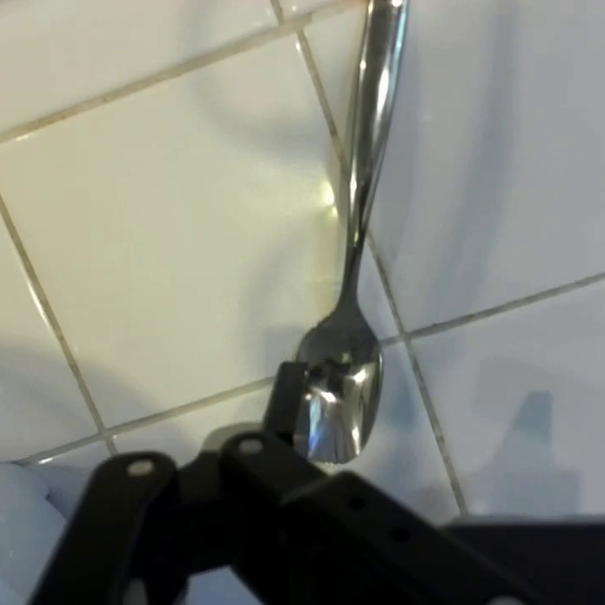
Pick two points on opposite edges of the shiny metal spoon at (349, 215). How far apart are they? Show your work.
True span ≈ 14.0 cm
Endpoints: (332, 462), (363, 33)
Apparent span = √((363 − 332)² + (462 − 33)²) = 430 px
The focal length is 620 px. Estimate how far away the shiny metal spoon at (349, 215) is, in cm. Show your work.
Depth = focal length × true span ÷ apparent span = 620 × 14.0 ÷ 430 = 20.2 cm
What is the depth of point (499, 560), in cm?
8.3
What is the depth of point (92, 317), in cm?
21.3
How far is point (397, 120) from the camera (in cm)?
19.5
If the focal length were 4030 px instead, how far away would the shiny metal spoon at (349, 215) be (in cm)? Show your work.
Depth = focal length × true span ÷ apparent span = 4030 × 14.0 ÷ 430 = 131.2 cm
